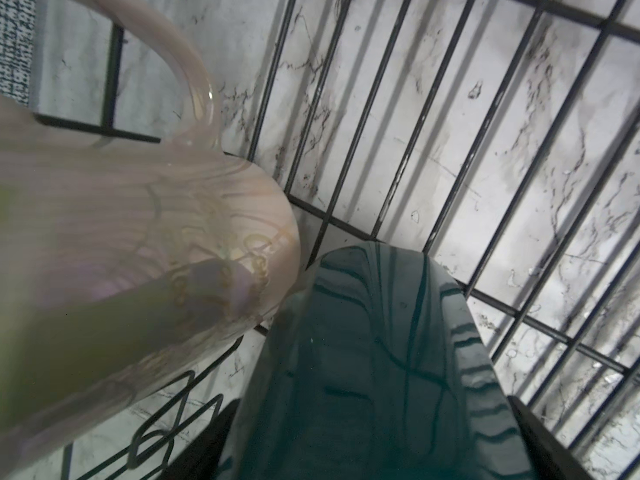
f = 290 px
the camera and pixel (479, 192) more than 10 inches apart?
No
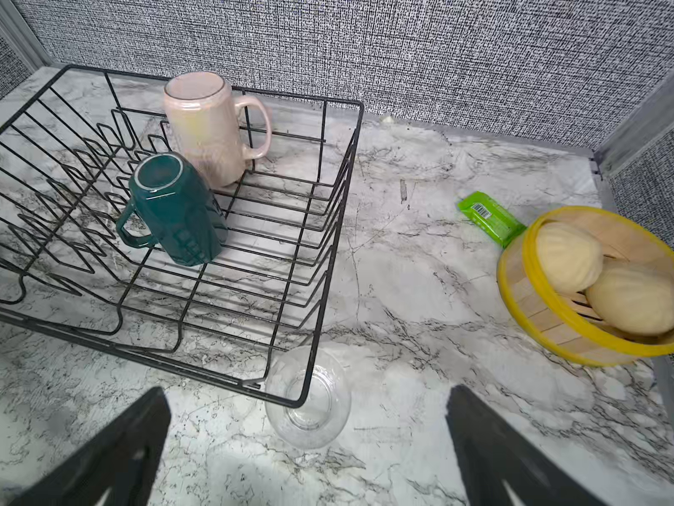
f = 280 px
the camera and the pale pink mug at (206, 131) more than 20 inches apart?
No
